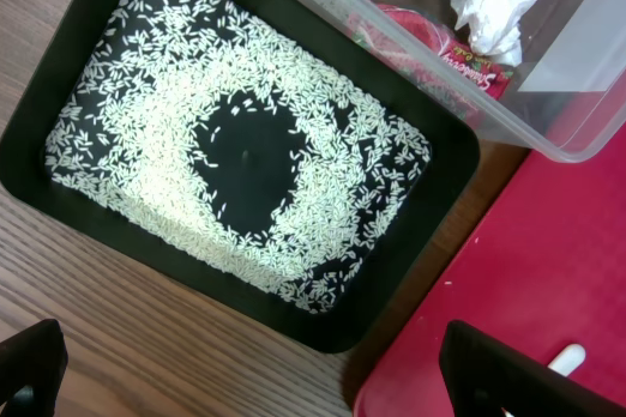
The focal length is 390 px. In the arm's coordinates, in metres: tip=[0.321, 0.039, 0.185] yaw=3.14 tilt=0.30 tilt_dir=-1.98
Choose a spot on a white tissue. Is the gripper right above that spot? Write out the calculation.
White tissue: at (491, 7)
Where the gripper would land: (222, 200)
Gap right in the image ≈ 0.171 m
Gap up in the image ≈ 0.130 m
Image right, in the arm's axes = (cos(yaw), sin(yaw)) = (cos(3.14), sin(3.14)) = (-1.000, 0.002)
Image up, in the arm's axes = (-sin(yaw), cos(yaw)) = (-0.002, -1.000)
Move = gap right × image right + gap up × image up = 0.171 × (-1.000, 0.002) + 0.130 × (-0.002, -1.000) = (-0.171, -0.130) m
Goal = tip + move = (0.321, 0.039) + (-0.171, -0.130) = (0.150, -0.091) m
Distance to move = √((-0.171)² + (-0.130)²) = 0.215 m
Lined up (within 0.02 m)? 0.215 ≥ 0.02, so no
